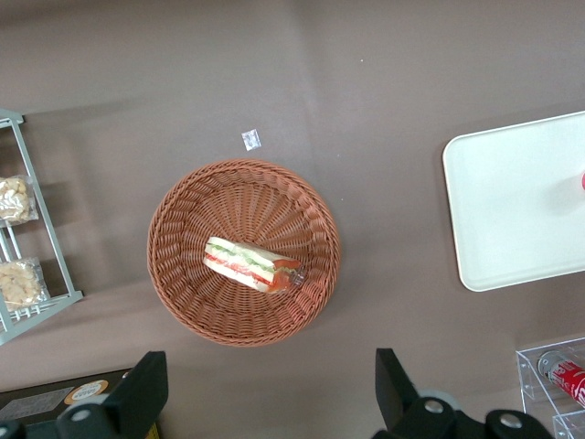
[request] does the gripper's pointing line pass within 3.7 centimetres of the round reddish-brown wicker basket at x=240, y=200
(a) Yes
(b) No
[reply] (b)
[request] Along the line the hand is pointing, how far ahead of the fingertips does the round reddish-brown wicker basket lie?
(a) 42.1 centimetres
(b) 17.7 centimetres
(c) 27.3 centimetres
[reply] (a)
